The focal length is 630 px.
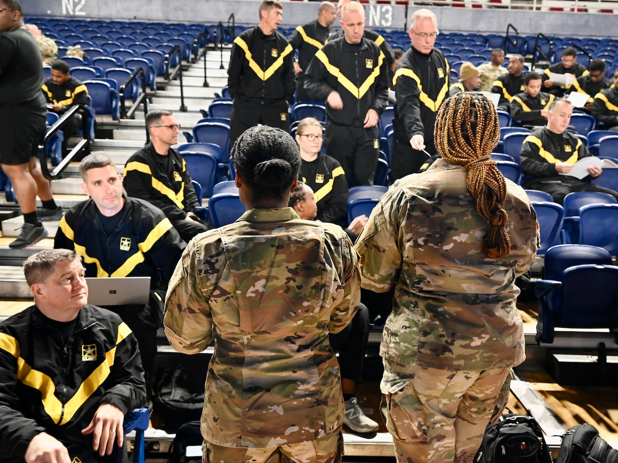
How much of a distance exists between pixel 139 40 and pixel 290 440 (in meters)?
11.9

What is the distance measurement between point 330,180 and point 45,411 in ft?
8.16

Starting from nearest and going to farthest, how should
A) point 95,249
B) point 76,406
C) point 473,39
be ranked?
1. point 76,406
2. point 95,249
3. point 473,39

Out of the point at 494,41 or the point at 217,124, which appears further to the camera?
the point at 494,41

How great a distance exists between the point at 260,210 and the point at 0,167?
4.43 m

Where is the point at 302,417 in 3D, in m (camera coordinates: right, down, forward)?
(-0.02, 0.53, 1.76)

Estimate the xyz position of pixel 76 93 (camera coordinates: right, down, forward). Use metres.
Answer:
(-2.63, -1.56, 7.20)

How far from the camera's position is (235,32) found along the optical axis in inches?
562

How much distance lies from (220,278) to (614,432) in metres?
2.55

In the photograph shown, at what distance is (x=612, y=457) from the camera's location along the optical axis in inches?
96.9

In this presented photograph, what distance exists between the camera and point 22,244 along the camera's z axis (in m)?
4.62

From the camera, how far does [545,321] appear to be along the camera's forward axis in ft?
11.8

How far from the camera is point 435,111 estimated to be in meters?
4.75

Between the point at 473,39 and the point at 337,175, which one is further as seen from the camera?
the point at 473,39

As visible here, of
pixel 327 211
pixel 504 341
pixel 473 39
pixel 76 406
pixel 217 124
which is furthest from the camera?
pixel 473 39

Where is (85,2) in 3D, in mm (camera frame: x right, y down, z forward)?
(-5448, -5609, 15572)

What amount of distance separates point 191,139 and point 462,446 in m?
5.29

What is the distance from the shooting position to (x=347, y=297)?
6.04ft

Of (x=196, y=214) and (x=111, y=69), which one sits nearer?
(x=196, y=214)

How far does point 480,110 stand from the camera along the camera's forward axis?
1.92 metres

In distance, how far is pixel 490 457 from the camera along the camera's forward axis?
2.57m

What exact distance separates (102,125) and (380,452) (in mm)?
6193

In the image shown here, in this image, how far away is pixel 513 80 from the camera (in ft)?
28.0
